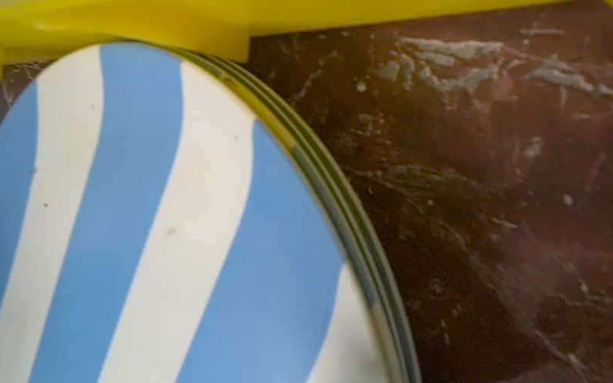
For the point at (148,374) and the point at (289,214), which is farther from the camera? The point at (148,374)
Tell me how far into the scene the point at (426,122) sits, measured from the camera. Approximately 0.136 m
How far away does the point at (533,149) sit from the point where this was shot? Approximately 0.120 m
The point at (242,240) is how far from the camera? Approximately 0.133 m
distance from the point at (242,240) to the point at (148,374)? Approximately 0.060 m
Is the point at (228,106) nearer than 0.28 m to the camera or not? Return a boolean. True
How far off is the point at (281,112) from whoever took this picture? Approximately 0.129 m
